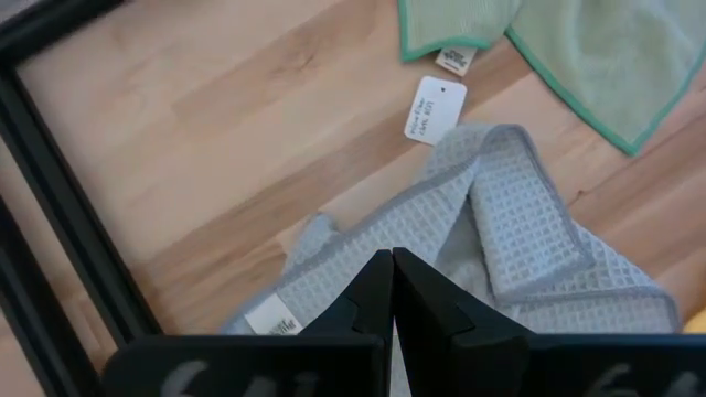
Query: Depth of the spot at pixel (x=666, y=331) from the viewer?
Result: Roughly 9.8 inches from the viewpoint.
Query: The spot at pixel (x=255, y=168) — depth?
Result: It's roughly 10.6 inches from the lens.
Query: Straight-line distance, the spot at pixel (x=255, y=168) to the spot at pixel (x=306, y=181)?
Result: About 1.6 inches, straight-line.
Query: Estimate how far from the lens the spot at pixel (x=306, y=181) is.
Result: It's about 10.6 inches away.
